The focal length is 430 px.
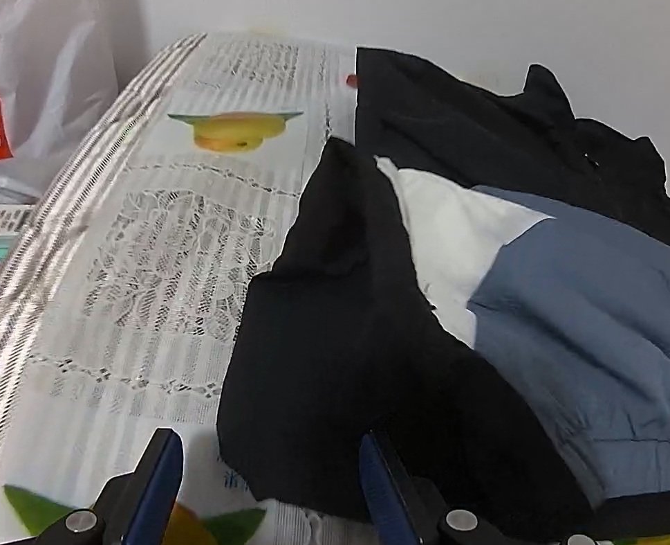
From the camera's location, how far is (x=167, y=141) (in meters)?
0.23

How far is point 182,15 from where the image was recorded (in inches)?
14.60

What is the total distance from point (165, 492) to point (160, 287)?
101 mm

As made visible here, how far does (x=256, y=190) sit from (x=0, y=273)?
0.441 feet

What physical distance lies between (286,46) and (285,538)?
0.40 metres

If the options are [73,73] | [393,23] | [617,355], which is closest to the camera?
[617,355]

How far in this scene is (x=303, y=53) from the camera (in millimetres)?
365

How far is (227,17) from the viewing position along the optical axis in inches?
14.92

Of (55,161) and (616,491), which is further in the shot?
(55,161)

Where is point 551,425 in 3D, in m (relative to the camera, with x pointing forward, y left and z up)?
(0.132, -0.080, -0.051)

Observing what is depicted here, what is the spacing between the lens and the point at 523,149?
32.4 centimetres

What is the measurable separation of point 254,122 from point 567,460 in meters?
0.25

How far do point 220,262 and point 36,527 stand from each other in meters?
0.13

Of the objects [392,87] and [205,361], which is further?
[392,87]

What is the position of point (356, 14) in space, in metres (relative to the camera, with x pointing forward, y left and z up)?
(0.383, -0.032, 0.269)

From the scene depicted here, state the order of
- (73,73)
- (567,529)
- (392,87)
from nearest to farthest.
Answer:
(567,529) < (392,87) < (73,73)

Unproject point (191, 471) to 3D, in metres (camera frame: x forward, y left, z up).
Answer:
(0.119, 0.045, -0.063)

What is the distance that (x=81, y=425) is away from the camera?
0.12 m

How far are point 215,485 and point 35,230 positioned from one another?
150 millimetres

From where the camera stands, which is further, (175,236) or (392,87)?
(392,87)

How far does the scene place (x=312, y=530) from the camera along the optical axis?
117mm

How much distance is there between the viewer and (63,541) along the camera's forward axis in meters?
0.05

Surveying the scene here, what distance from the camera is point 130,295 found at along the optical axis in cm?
15.5
